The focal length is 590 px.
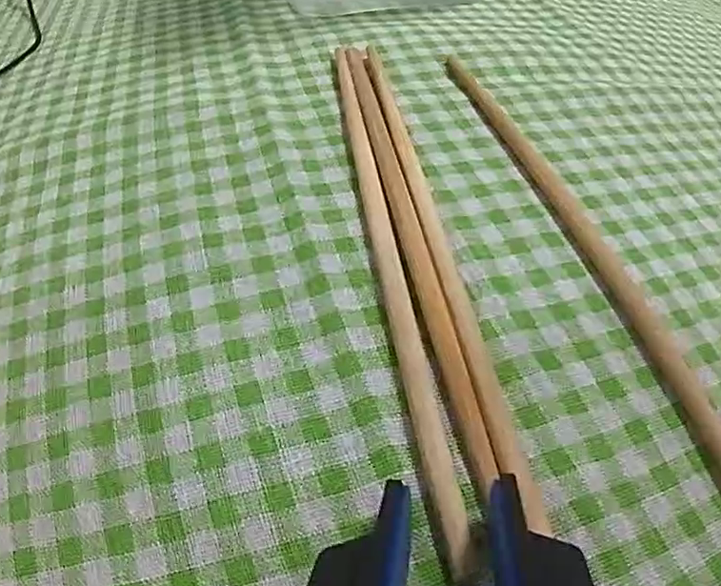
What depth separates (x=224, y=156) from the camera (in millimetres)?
215

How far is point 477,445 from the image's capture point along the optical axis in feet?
0.440

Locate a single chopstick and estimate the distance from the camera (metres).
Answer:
(614, 272), 0.176 metres

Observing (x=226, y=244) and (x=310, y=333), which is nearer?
(x=310, y=333)

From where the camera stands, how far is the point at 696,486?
0.129 m

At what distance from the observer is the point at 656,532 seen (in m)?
0.121

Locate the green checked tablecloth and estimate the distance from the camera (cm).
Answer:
(72, 378), 14.9 cm

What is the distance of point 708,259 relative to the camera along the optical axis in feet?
0.615

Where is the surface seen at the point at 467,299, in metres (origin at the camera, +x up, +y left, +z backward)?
(-0.002, -0.030, -0.165)

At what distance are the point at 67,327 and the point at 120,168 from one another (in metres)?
0.077

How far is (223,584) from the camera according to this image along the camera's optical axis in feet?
0.375

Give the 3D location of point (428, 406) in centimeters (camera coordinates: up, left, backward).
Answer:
(-2.8, -1.6, -14.1)

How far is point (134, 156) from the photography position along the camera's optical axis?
216 millimetres

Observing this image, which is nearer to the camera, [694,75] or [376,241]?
[376,241]

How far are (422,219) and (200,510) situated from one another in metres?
0.111

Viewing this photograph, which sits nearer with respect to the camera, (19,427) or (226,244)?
(19,427)

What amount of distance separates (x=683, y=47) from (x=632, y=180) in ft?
0.655

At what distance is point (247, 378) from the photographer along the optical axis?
0.150 metres

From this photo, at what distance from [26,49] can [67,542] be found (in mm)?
316
